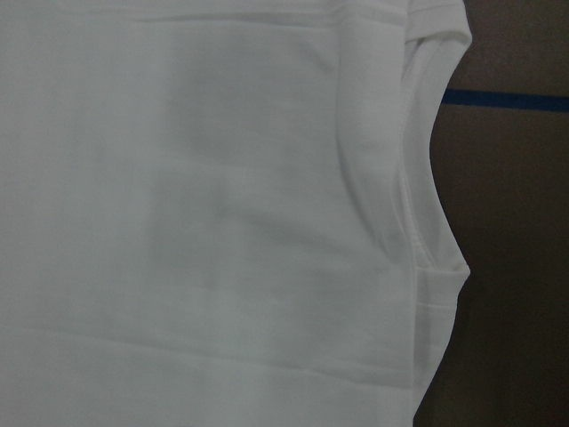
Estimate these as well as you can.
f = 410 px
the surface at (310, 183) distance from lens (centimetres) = 27
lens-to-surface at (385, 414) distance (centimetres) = 24
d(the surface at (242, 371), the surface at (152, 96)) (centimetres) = 20
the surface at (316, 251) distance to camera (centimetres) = 26
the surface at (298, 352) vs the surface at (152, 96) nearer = surface at (298, 352)
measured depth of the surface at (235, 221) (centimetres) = 27
